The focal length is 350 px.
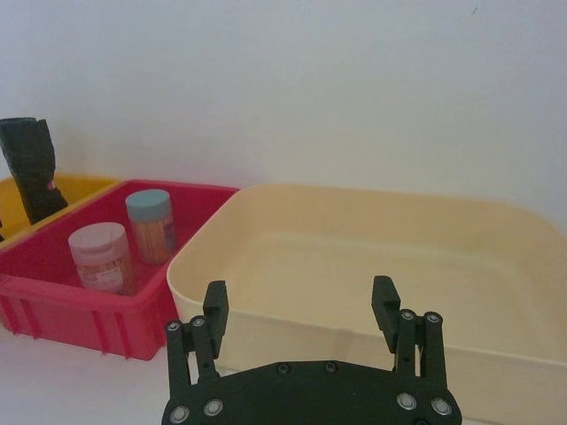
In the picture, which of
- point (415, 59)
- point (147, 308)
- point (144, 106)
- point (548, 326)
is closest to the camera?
point (147, 308)

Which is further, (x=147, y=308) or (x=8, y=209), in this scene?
(x=8, y=209)

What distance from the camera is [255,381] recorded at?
10.8 cm

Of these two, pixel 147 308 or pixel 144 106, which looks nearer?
pixel 147 308

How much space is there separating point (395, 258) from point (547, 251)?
156 millimetres

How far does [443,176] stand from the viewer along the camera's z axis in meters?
0.42

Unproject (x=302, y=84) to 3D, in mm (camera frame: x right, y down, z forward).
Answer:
(22, -152, 416)

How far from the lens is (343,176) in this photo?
452mm

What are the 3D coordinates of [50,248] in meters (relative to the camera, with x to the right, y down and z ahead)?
(-0.254, 0.040, 0.377)

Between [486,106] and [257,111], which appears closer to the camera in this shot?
[486,106]

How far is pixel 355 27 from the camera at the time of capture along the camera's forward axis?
14.88 inches

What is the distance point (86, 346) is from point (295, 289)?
0.21m

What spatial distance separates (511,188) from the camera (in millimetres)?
413

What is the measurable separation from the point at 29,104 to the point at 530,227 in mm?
685

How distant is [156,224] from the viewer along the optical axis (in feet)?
1.33

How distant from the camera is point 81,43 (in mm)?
454

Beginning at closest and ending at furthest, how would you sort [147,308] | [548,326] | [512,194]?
1. [147,308]
2. [548,326]
3. [512,194]

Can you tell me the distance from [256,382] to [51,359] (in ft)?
0.94

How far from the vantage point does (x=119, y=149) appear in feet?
1.67

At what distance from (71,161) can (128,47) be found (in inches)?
8.15

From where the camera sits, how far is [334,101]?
41.5 cm

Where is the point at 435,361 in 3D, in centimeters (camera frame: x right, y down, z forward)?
(5.5, 5.5, 12.7)

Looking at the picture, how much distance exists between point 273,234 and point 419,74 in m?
0.27
